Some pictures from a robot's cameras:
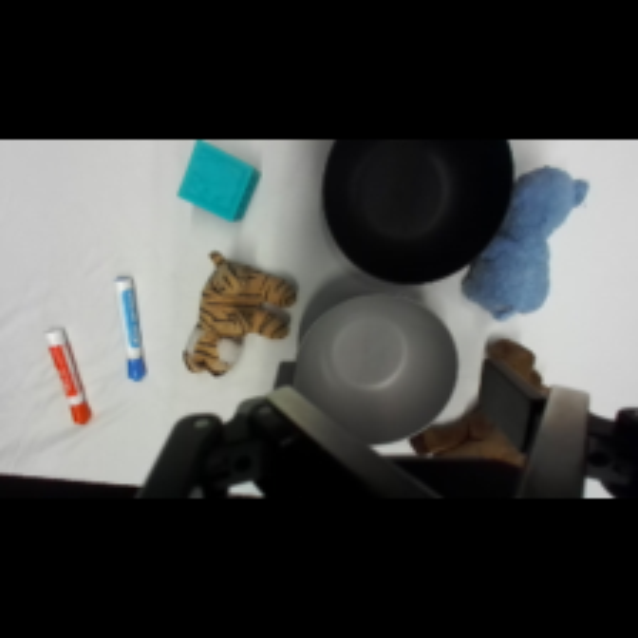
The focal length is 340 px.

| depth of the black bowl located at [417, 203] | 378 mm. |
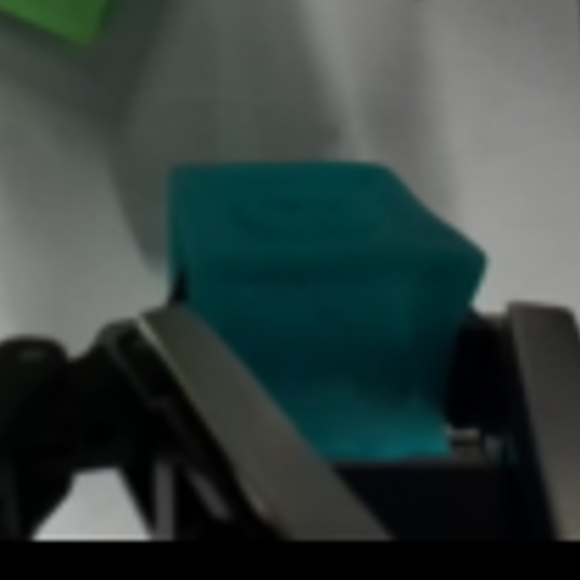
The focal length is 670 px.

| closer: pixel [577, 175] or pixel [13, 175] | Pixel [13, 175]. |
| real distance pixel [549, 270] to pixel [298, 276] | 134 mm. |
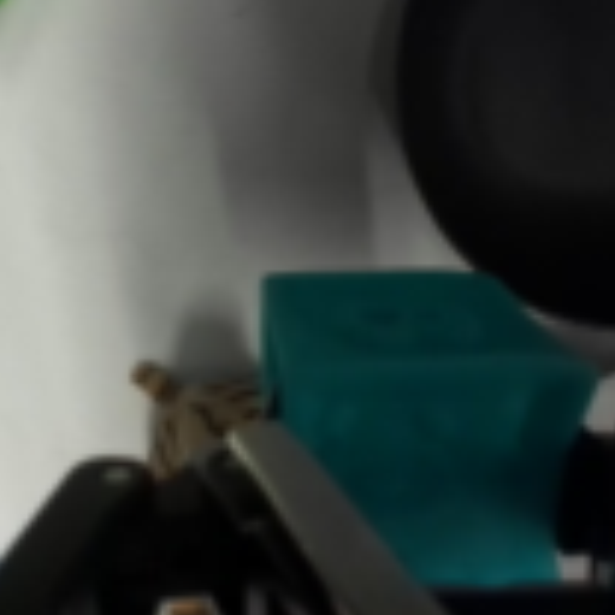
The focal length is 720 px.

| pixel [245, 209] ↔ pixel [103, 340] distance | 82 mm. |
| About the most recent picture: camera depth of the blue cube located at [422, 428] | 125 mm. |
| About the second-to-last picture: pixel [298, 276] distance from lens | 125 mm. |
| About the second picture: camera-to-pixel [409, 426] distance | 139 mm. |
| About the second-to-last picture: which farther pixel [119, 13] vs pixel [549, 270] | Pixel [549, 270]. |
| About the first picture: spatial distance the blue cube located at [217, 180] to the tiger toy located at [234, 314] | 127 mm. |
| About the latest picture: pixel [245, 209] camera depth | 293 mm. |
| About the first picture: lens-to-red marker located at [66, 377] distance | 414 mm. |
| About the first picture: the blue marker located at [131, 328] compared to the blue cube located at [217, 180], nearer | The blue cube. |
